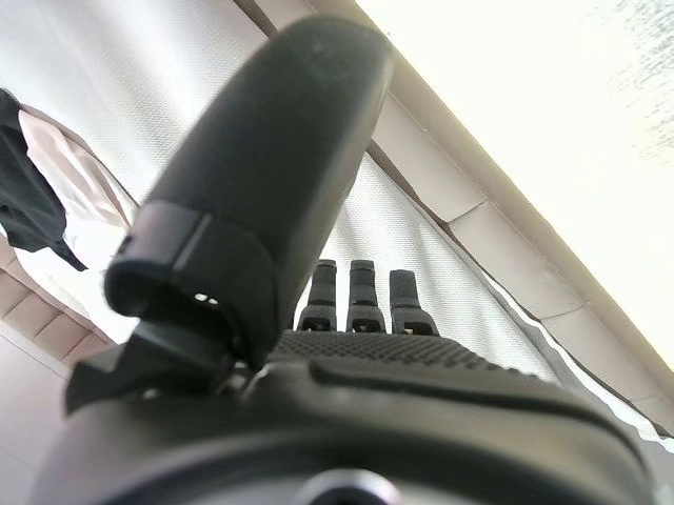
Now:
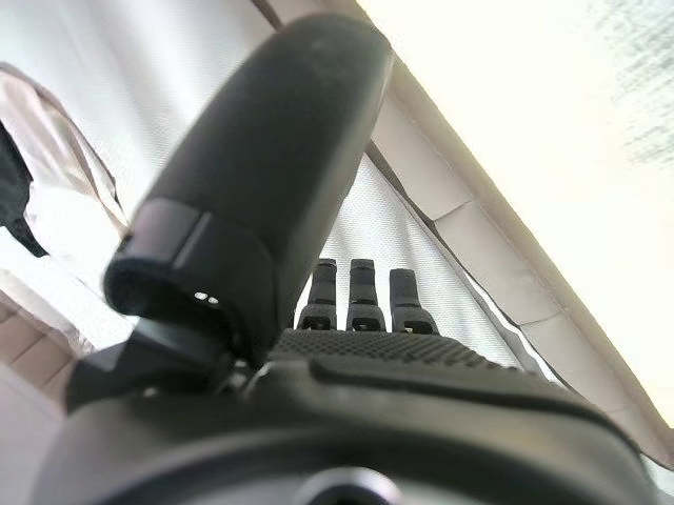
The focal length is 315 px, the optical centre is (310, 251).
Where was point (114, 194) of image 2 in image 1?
hidden
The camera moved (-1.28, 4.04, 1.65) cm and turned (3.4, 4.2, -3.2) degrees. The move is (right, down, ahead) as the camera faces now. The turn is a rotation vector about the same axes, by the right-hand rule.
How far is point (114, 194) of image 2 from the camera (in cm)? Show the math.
Match in image 1: hidden, so can't triangulate
Depth ≈ 38.5 cm
